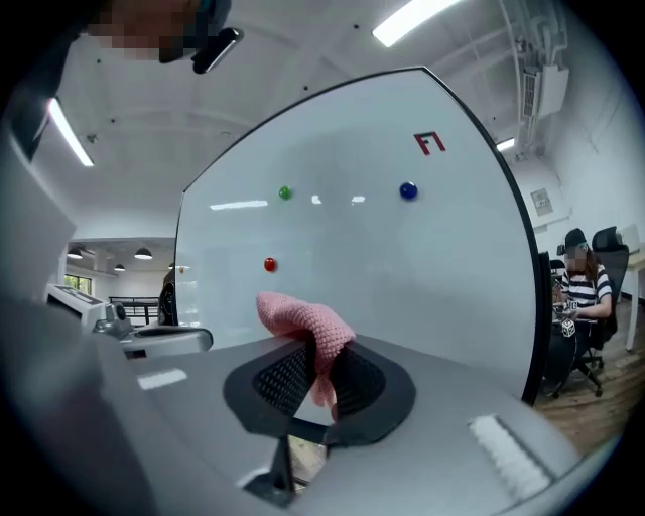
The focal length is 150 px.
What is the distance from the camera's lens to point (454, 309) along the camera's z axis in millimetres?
188

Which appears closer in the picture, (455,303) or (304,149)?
(455,303)

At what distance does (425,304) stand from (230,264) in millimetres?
463

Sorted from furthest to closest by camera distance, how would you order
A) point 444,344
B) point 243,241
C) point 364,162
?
point 243,241
point 364,162
point 444,344

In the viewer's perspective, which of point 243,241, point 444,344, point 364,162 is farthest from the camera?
point 243,241

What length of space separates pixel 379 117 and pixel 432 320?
42.3cm

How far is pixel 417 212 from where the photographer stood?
0.226 m

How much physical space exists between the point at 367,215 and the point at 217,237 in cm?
45.5

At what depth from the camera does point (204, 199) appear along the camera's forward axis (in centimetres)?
51.2

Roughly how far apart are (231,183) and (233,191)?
0.141 feet

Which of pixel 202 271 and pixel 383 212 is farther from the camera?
pixel 202 271

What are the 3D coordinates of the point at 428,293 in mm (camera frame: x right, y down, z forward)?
(164, 63, 208)

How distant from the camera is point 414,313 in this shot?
0.212m

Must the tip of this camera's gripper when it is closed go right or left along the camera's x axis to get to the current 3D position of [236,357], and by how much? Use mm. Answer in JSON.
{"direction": "left", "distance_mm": 34}

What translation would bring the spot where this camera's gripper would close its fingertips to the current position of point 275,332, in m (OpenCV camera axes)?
(-0.030, 0.007, 0.000)

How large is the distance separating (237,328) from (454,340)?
1.581 ft

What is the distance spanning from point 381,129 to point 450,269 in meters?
0.308

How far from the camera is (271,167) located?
36.7 centimetres

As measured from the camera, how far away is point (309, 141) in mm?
329

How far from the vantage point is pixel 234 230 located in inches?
15.64

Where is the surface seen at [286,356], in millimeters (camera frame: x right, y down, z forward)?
(-19, 51, 66)

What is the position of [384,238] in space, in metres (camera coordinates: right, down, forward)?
(0.100, -0.026, 0.244)

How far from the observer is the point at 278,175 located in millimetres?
352

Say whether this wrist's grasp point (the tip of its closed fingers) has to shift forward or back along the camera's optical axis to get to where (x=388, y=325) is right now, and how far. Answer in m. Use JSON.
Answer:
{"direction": "forward", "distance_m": 0.119}

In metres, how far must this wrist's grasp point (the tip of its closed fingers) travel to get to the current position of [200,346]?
0.137

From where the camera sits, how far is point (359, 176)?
27.1cm
